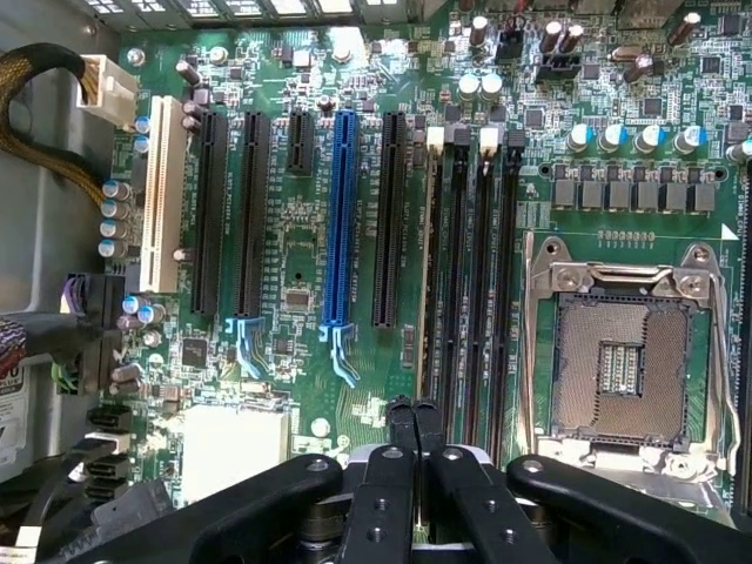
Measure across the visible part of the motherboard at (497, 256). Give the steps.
Real size ≈ 26.9 cm
Opposite edges: (101, 253), (741, 259)
Apparent size = √((741 − 101)² + (259 − 253)²) = 640 px
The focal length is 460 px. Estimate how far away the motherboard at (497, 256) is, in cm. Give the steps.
Depth = focal length × real size ÷ apparent size = 460 × 26.9 ÷ 640 = 19.3 cm
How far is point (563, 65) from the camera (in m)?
0.183
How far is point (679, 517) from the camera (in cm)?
8.1
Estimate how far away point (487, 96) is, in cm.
19.1
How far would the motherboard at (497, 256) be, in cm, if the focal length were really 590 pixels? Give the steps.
Depth = focal length × real size ÷ apparent size = 590 × 26.9 ÷ 640 = 24.8 cm
